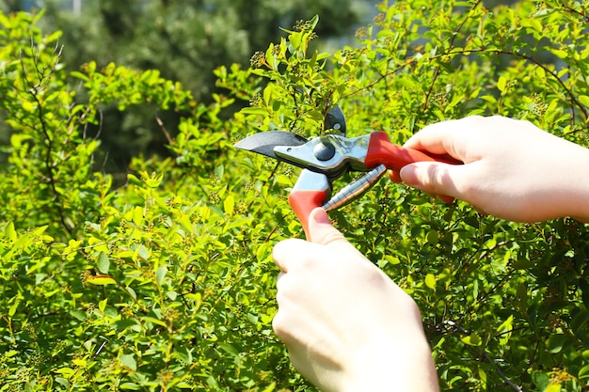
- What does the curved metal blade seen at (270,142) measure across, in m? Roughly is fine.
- about 0.02 m
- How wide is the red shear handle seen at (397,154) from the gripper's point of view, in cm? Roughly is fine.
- about 2 cm
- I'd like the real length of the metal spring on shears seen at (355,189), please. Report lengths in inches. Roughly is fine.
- about 2 in
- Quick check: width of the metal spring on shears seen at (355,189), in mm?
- about 12 mm
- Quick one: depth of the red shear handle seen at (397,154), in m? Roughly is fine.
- about 0.84 m
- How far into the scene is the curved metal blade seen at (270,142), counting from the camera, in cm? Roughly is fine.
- about 86 cm
